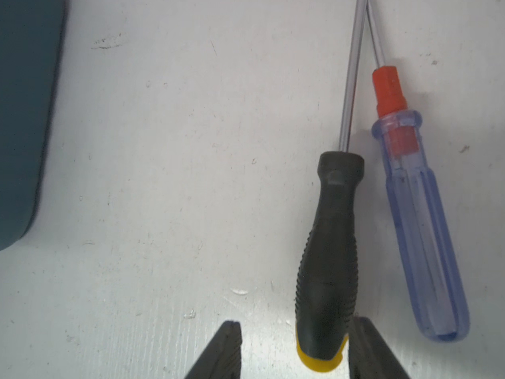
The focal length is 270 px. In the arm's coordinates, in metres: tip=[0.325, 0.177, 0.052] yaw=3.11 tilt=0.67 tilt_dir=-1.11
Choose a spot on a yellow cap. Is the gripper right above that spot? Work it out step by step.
Yellow cap: at (319, 364)
Spot straight below the gripper: (303, 311)
Error right in the image ≈ 0.007 m
Error up in the image ≈ -0.020 m
Image right, in the arm's axes = (cos(yaw), sin(yaw)) = (cos(3.11), sin(3.11)) = (-1.000, 0.032)
Image up, in the arm's axes = (-sin(yaw), cos(yaw)) = (-0.032, -1.000)
Move = error right · image right + error up · image up = 0.007 · (-1.000, 0.032) + (-0.020) · (-0.032, -1.000) = (-0.006, 0.020) m
Goal = tip + move = (0.325, 0.177) + (-0.006, 0.020) = (0.319, 0.197) m
Length of the move = √((-0.006)² + 0.020²) = 0.021 m
Lined up (within 0.02 m)? 0.021 ≥ 0.02, so no
